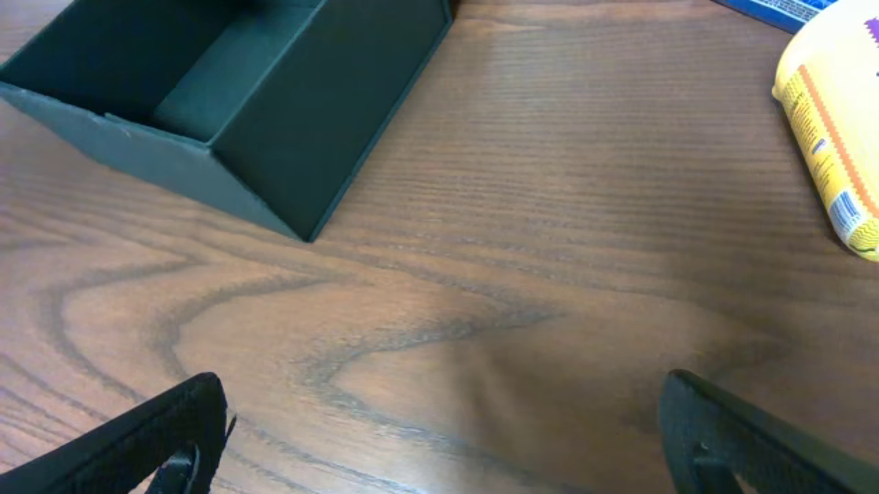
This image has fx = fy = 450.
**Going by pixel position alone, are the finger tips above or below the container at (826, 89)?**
Below

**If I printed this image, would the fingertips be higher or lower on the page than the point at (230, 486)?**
Higher

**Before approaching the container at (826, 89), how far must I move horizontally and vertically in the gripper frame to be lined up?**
Right by 143 mm; up by 56 mm

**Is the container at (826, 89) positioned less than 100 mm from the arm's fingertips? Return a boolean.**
False

